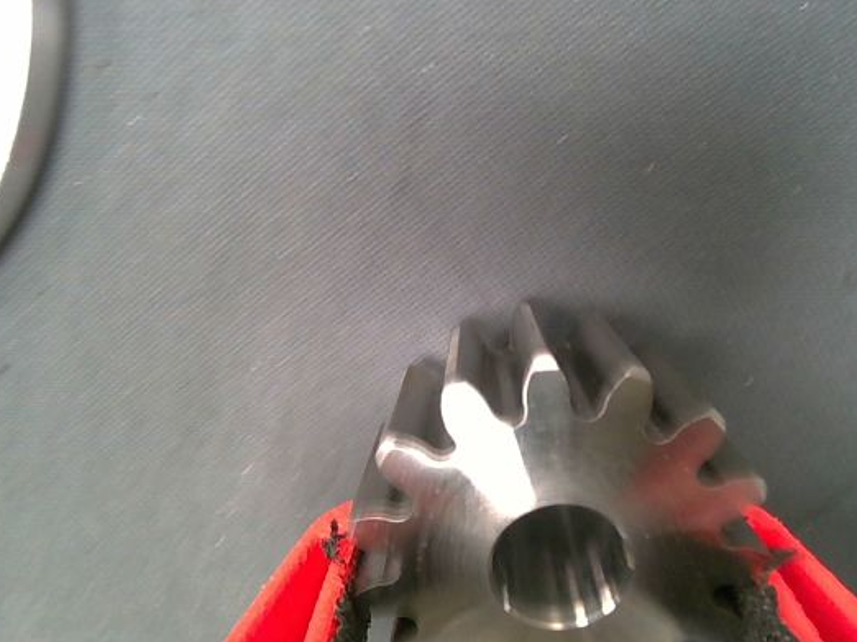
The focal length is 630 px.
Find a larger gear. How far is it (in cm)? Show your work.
Location: (570, 495)
Opposite edges: (375, 450), (728, 594)
Size in pixels = √((728 − 375)² + (594 − 450)²) = 381 px
Real size ≈ 4.6 cm
Depth = focal length × real size ÷ size in pixels = 630 × 4.6 ÷ 381 = 7.6 cm
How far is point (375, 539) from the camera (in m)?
0.074
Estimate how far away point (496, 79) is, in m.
0.089
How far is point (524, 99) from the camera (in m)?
0.090
